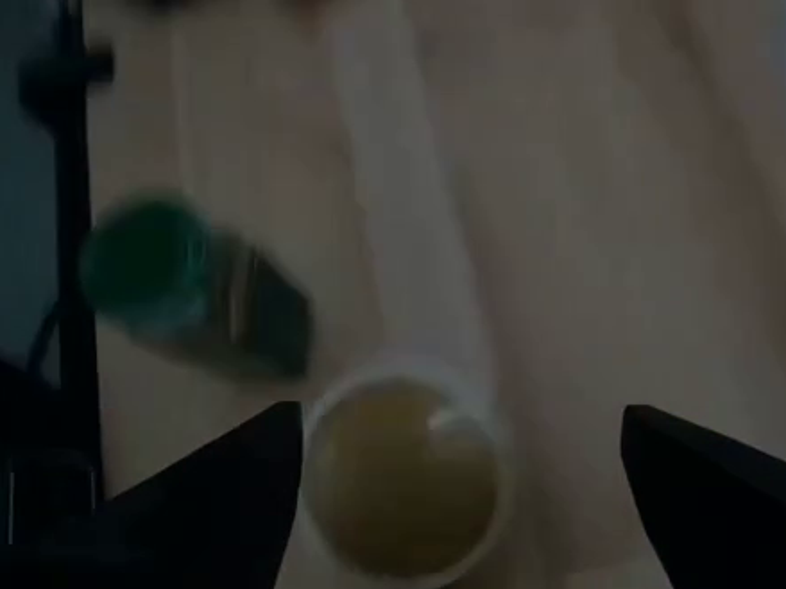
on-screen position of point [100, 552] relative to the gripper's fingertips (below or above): below
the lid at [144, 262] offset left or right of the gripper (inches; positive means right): -3.9
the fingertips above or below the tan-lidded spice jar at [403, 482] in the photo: above
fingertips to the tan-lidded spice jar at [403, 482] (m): 0.045
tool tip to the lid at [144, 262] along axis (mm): 84
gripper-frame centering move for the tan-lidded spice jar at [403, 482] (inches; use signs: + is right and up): [-0.6, -1.3]
